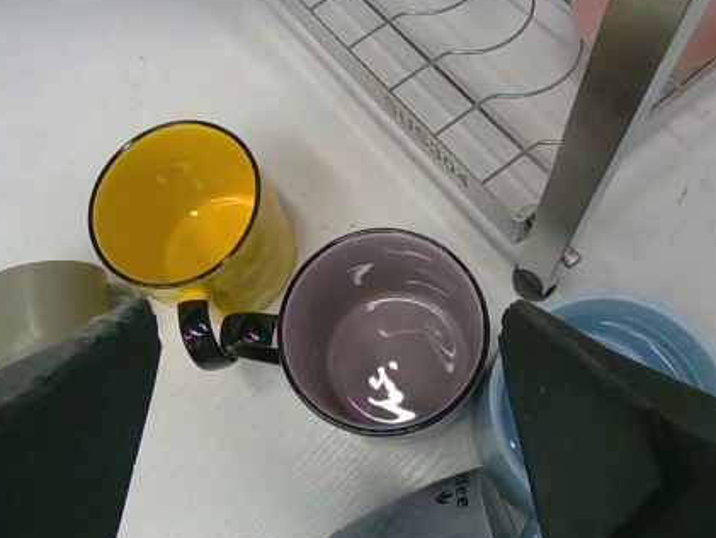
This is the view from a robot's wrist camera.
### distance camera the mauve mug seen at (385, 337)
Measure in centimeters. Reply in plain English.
In camera coordinates, the mauve mug seen at (385, 337) has a depth of 35.4 centimeters.

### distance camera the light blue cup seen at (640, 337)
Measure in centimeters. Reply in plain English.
In camera coordinates, the light blue cup seen at (640, 337) has a depth of 27.4 centimeters.

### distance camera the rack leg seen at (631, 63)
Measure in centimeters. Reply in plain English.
In camera coordinates, the rack leg seen at (631, 63) has a depth of 17.1 centimeters.

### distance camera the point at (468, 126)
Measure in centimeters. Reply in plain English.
In camera coordinates, the point at (468, 126) has a depth of 39.8 centimeters.

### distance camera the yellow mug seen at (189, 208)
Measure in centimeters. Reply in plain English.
In camera coordinates, the yellow mug seen at (189, 208) has a depth of 39.3 centimeters.

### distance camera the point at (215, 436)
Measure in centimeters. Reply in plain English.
In camera coordinates, the point at (215, 436) has a depth of 36.3 centimeters.

